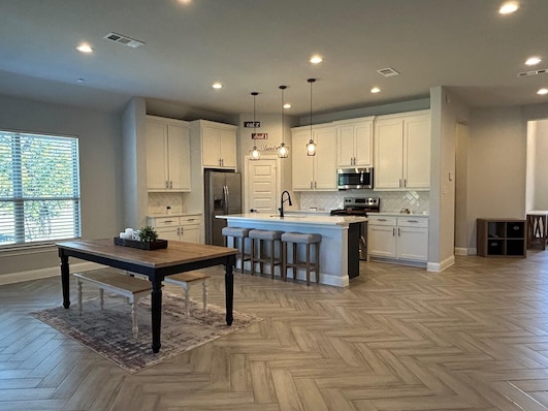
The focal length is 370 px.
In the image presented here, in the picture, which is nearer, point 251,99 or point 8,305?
point 8,305

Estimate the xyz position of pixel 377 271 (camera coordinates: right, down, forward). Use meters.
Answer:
(1.62, 1.03, 5.99)

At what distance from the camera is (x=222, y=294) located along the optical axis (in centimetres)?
462

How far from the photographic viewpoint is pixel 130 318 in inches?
148

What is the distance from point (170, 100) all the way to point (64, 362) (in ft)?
15.3

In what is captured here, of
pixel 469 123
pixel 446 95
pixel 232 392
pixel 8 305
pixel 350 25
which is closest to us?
pixel 232 392

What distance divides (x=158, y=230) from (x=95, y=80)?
252 centimetres

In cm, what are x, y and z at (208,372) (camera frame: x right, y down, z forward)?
(-47, 121, 267)

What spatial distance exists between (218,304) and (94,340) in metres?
1.41

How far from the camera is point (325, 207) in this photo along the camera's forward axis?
784 centimetres

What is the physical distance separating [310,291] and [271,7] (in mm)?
3235

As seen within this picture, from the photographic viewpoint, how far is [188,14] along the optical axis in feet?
10.5

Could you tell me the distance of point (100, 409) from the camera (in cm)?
220

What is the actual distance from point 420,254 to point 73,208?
566 cm

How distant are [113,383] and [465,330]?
304 cm

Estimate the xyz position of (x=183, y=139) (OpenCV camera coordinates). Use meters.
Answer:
(-1.69, -1.22, 6.88)

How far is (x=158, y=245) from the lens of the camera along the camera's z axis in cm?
350

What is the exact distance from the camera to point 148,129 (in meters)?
6.30

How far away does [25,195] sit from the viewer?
209 inches

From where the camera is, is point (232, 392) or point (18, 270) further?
point (18, 270)

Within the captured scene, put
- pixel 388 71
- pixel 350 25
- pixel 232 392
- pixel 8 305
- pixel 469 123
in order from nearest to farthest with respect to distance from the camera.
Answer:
1. pixel 232 392
2. pixel 350 25
3. pixel 8 305
4. pixel 388 71
5. pixel 469 123

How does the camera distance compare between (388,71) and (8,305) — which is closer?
(8,305)

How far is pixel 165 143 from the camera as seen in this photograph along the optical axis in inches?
259
